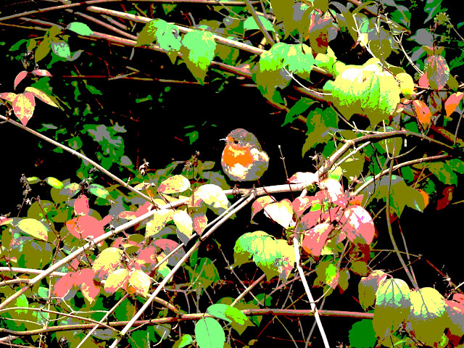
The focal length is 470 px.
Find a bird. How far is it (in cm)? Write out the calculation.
Pixel: (243, 156)
Endpoints: (234, 129), (252, 180)
Apparent size = √((252 − 234)² + (180 − 129)²) = 54 px
Actual size ≈ 10.0 cm
Distance from the camera = focal length × actual size ÷ apparent size = 470 × 10.0 ÷ 54 = 87.0 cm
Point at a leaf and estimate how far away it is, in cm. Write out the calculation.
Pixel: (365, 92)
Endpoints: (324, 85), (399, 97)
Apparent size = √((399 − 324)² + (97 − 85)²) = 76 px
Actual size ≈ 9.7 cm
Distance from the camera = focal length × actual size ÷ apparent size = 470 × 9.7 ÷ 76 = 60.0 cm
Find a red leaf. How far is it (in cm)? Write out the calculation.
Pixel: (85, 227)
Endpoints: (66, 225), (104, 230)
Apparent size = √((104 − 66)² + (230 − 225)²) = 38 px
Actual size ≈ 7.0 cm
Distance from the camera = focal length × actual size ÷ apparent size = 470 × 7.0 ÷ 38 = 86.6 cm
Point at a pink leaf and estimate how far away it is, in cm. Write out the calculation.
Pixel: (358, 225)
Endpoints: (348, 208), (368, 243)
Apparent size = √((368 − 348)² + (243 − 208)²) = 40 px
Actual size ≈ 5.4 cm
Distance from the camera = focal length × actual size ÷ apparent size = 470 × 5.4 ÷ 40 = 63.5 cm
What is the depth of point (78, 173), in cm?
110.2
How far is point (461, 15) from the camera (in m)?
0.950
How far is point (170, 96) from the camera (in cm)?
111.7
